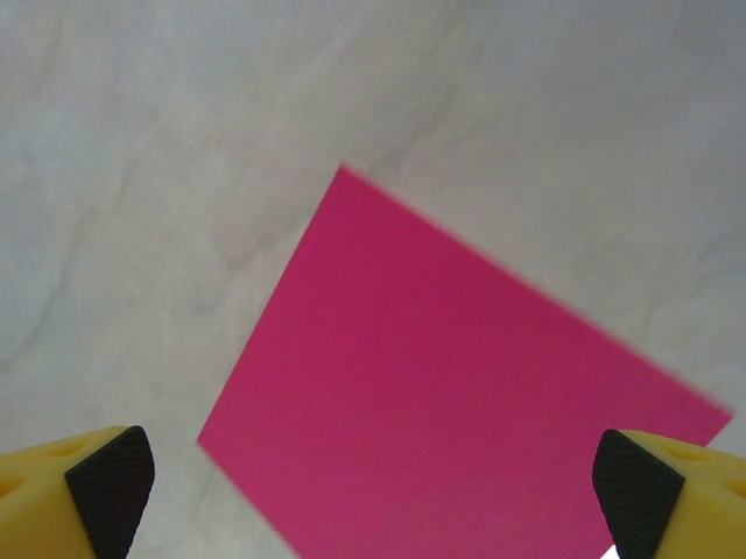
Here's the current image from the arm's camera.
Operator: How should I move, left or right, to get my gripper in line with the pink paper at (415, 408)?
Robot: The pink paper at (415, 408)? right.
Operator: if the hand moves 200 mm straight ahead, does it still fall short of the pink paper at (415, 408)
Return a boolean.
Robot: False
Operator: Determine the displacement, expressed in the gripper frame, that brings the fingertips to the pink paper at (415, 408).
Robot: It's 20 mm to the right, 75 mm down and 98 mm forward.
